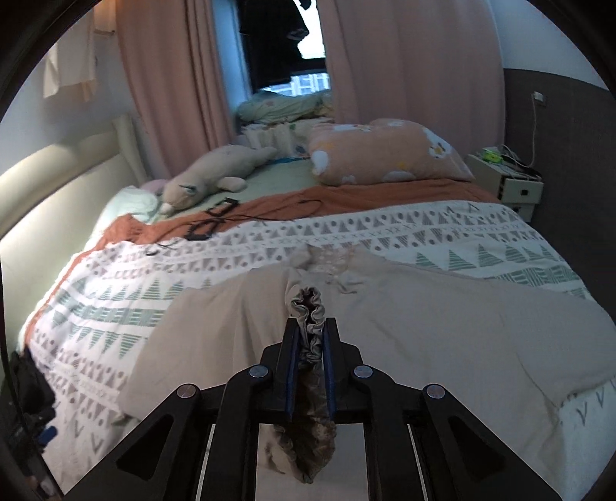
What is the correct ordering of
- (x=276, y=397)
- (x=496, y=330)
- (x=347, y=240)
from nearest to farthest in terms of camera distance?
1. (x=276, y=397)
2. (x=496, y=330)
3. (x=347, y=240)

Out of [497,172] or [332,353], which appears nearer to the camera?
[332,353]

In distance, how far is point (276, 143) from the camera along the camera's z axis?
129.0 cm

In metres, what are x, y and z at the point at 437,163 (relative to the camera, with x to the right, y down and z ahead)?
(0.473, -0.386, 0.747)

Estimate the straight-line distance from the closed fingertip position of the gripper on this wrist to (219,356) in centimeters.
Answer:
28.5

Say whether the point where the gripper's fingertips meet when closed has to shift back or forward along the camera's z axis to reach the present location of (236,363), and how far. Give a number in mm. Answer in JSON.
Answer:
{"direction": "forward", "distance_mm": 192}

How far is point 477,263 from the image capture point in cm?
42.6

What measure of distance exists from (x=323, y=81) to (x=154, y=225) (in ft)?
6.351

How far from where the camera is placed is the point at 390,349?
1.044 ft

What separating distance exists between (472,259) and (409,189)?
0.371 meters

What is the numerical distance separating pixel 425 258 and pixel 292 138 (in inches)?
45.70

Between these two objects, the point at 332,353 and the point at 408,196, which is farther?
the point at 408,196

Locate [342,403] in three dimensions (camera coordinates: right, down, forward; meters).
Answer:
(0.009, 0.043, 0.064)

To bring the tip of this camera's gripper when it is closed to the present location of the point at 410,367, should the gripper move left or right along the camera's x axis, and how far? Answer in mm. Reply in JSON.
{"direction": "right", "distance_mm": 136}

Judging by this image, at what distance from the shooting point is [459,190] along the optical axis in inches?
27.62

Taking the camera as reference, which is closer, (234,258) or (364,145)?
(234,258)

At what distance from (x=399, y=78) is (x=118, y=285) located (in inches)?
63.83

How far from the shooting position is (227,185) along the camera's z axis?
0.987 meters

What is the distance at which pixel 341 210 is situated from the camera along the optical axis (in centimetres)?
66.9

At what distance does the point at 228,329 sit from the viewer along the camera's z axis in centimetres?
38.2

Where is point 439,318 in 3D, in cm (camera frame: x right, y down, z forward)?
(21.0, 8.7, 34.6)

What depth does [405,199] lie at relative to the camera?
0.673 metres

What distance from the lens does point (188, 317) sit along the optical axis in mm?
419

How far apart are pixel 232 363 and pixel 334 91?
138.1cm

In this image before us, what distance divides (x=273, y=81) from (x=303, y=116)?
410mm

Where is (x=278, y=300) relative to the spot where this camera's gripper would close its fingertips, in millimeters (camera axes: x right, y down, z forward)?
(-60, 25, 278)

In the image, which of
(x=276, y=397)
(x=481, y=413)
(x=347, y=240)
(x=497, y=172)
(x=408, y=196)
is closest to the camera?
(x=276, y=397)
